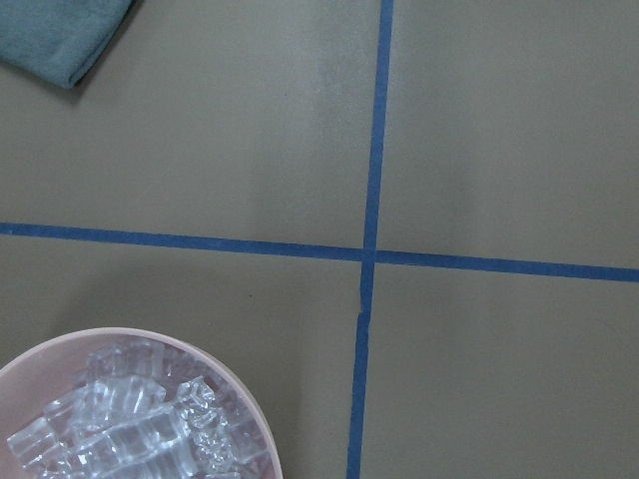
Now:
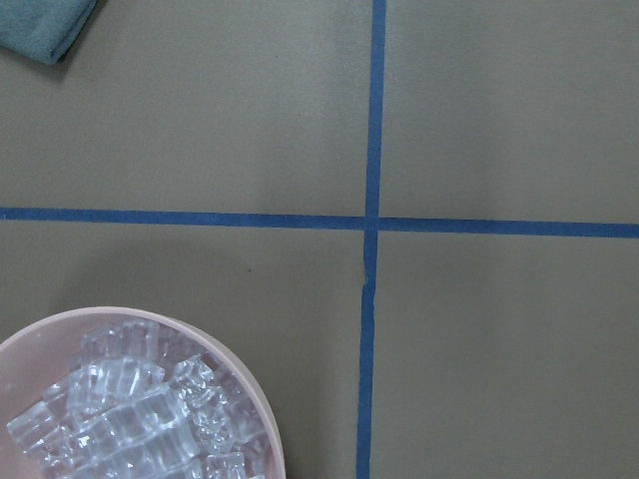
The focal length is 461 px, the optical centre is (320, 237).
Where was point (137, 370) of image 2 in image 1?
[141, 389]
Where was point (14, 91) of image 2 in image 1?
[28, 111]
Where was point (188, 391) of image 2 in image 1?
[190, 411]
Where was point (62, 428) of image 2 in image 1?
[61, 444]
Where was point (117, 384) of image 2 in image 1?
[123, 402]
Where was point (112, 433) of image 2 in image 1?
[114, 450]
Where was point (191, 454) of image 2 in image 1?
[189, 473]
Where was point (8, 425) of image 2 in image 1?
[8, 440]
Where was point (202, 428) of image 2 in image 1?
[201, 448]
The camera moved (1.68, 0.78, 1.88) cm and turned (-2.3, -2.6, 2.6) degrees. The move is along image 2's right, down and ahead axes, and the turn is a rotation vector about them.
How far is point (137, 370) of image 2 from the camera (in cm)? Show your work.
Match in image 1: (141, 389)
Lens distortion: small
With the camera's turn undone = (141, 389) rotated by (2.3, 2.6, -2.6) degrees = (173, 374)
Shift in x = 173 - 137 = 36 px
Pixels from centre = 173 - 320 = -147 px
Depth = (focal length × move right - pixels from centre × move ahead) / shift = (461 × 1.68 - (-147) × 1.88) / 36 = (774.48 - (-276.36)) / 36 = 1050.84 / 36 = 29.2 cm
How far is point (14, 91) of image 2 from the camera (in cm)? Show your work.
Match in image 1: (28, 111)
Lens distortion: small
With the camera's turn undone = (28, 111) rotated by (2.3, 2.6, -2.6) degrees = (48, 107)
Shift in x = 48 - 14 = 34 px
Pixels from centre = 48 - 320 = -272 px
Depth = (focal length × move right - pixels from centre × move ahead) / shift = (461 × 1.68 - (-272) × 1.88) / 34 = (774.48 - (-511.36)) / 34 = 1285.84 / 34 = 37.8 cm
